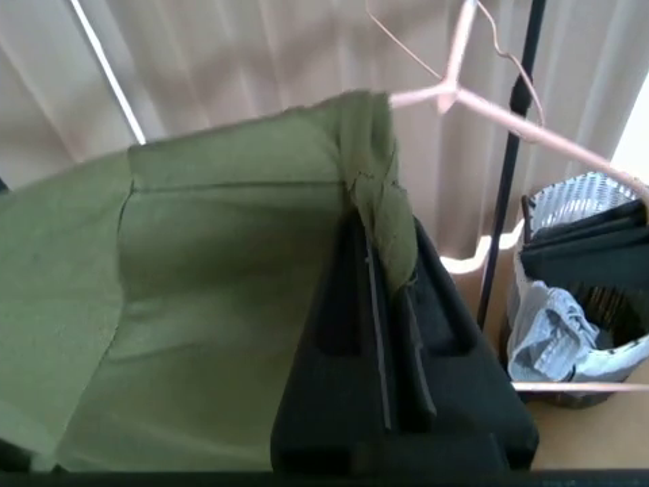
**Which object lies further away from the lens, pixel x=162, y=64 or pixel x=587, y=425?**
The more distant is pixel x=587, y=425.

**Given pixel x=64, y=114 and pixel x=619, y=34, return the one farther from the camera.**
Pixel x=619, y=34 sits farther back.

**Estimate the distance from the camera to pixel x=31, y=79. Roughly is fine.**
The camera is 27 in from pixel x=31, y=79.

**How much distance lies between pixel x=619, y=34 and pixel x=487, y=26, point to point? Roughly is fine.**
Roughly 15 in.

**Please report the distance between the lens and pixel x=487, y=26. Roughly is fine.**
Around 34 in.

**Estimate depth: pixel x=123, y=138. Roughly is fine.**
Close to 31 in.

